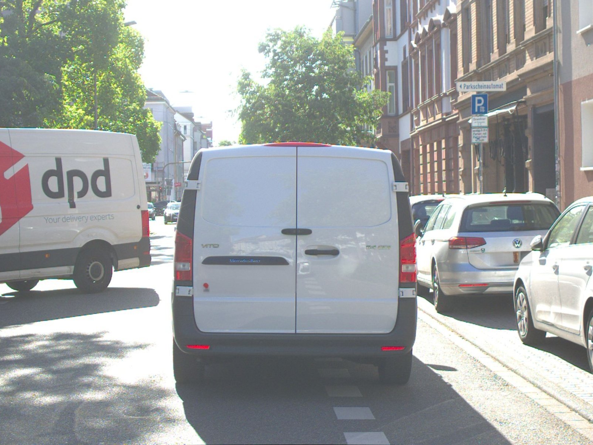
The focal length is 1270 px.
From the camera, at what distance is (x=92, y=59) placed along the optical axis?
1901 inches

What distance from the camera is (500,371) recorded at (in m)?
11.3

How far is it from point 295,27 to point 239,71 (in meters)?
2.76

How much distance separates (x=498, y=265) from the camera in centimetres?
1526

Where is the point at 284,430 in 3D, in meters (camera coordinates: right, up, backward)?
(-0.08, -1.35, -8.32)

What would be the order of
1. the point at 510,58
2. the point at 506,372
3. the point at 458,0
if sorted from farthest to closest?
the point at 458,0 > the point at 510,58 > the point at 506,372

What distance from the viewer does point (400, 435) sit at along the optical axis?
26.7ft

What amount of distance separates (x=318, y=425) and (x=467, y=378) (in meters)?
2.56

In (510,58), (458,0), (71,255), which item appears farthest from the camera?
(458,0)

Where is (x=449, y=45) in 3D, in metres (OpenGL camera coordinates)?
(5.57, 6.38, -46.21)

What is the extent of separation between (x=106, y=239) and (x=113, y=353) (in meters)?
7.70

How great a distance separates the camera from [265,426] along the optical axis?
8.45 metres

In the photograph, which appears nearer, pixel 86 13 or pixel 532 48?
pixel 532 48

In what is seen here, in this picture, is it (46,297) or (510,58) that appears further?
(510,58)

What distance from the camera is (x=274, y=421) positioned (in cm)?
857

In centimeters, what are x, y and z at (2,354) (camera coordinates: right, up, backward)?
(-287, -128, -1234)

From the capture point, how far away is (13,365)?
1154 cm

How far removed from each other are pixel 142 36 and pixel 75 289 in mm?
31795

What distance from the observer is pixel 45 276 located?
61.8ft

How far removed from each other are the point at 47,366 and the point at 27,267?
7284 millimetres

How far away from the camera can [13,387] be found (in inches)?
400

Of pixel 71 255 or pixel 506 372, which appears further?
pixel 71 255

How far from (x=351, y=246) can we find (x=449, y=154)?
37731 mm
